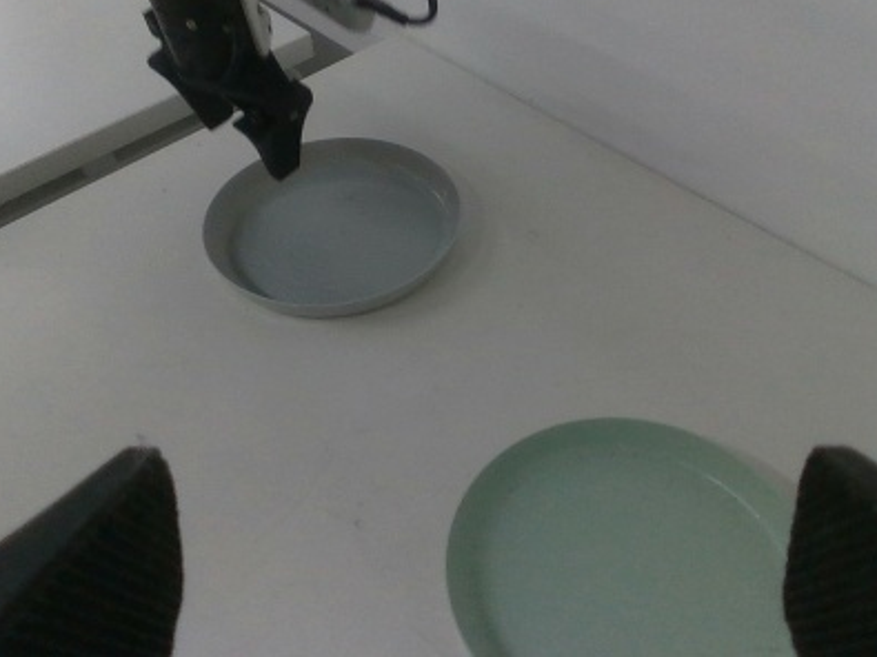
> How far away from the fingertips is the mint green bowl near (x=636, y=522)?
Approximately 44.4 cm.
